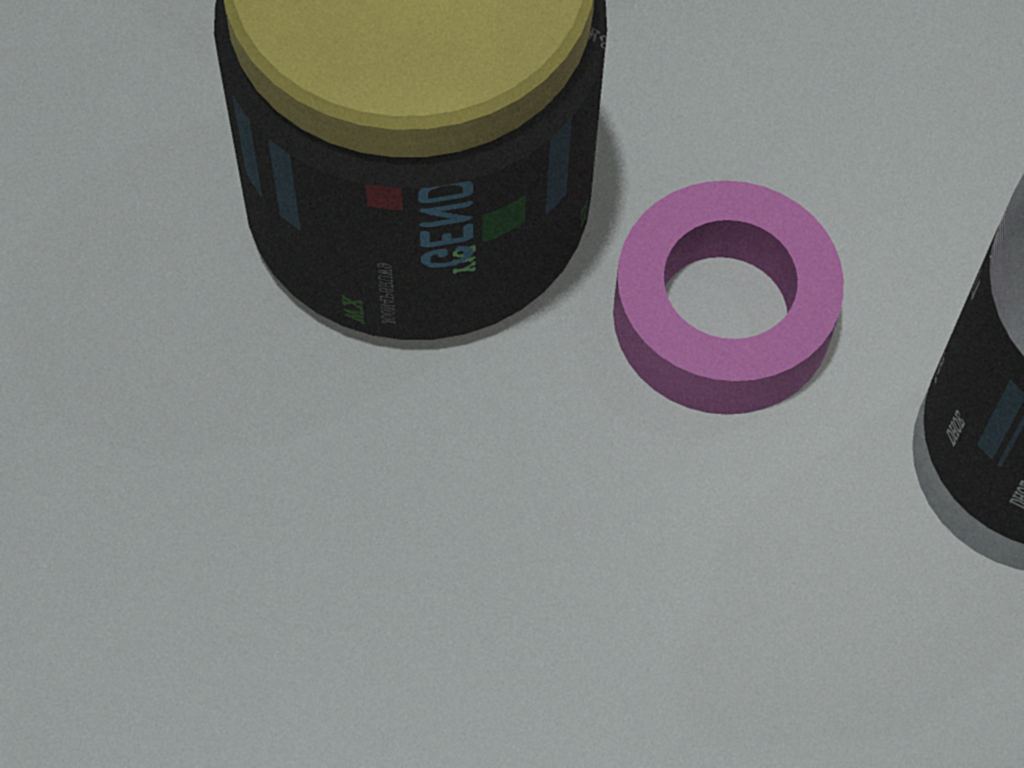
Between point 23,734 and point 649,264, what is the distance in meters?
0.18

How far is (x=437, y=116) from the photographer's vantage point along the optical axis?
46.0 cm

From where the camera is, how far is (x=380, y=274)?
512 millimetres

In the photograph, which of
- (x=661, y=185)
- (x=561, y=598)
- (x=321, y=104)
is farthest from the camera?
(x=661, y=185)

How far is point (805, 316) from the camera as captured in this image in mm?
531

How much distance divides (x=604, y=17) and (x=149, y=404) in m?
0.14

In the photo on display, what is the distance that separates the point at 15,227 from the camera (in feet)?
1.83

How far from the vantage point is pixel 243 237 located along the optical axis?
559 millimetres

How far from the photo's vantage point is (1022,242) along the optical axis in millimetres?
439

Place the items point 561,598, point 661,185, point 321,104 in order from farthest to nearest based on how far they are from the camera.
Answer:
point 661,185
point 561,598
point 321,104

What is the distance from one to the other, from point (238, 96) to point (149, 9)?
0.12m

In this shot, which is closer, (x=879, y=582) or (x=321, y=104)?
(x=321, y=104)

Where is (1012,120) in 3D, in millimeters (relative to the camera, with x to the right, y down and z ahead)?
(129, -68, 577)

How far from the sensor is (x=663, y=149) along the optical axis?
57.2 cm

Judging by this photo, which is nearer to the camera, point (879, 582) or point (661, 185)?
point (879, 582)

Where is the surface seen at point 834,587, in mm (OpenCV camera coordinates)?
(75, 47, 522)

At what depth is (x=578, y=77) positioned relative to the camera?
484mm

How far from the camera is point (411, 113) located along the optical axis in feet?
1.51

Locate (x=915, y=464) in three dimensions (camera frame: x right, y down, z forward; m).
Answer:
(0.096, 0.019, 0.534)

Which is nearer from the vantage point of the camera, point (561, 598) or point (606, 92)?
point (561, 598)

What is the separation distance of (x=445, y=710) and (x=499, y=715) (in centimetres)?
1.2

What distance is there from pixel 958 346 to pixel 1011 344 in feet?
0.11

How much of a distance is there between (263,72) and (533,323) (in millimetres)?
113
